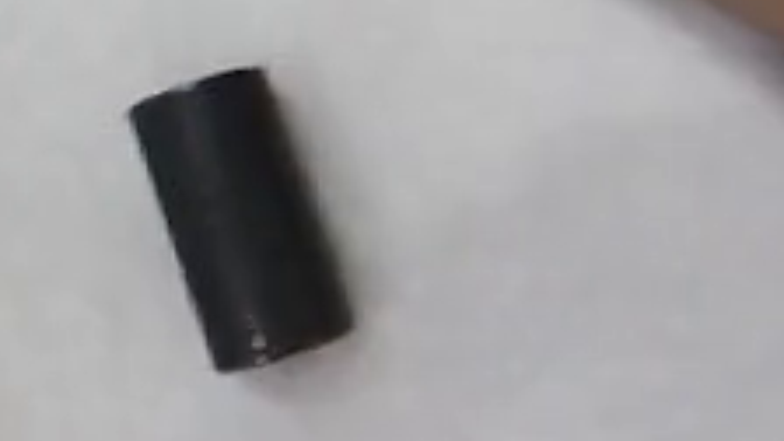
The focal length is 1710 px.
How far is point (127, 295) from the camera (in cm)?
20.5
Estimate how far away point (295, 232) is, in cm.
20.0
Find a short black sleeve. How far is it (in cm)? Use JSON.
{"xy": [239, 218], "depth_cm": 19.9}
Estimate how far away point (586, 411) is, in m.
0.199
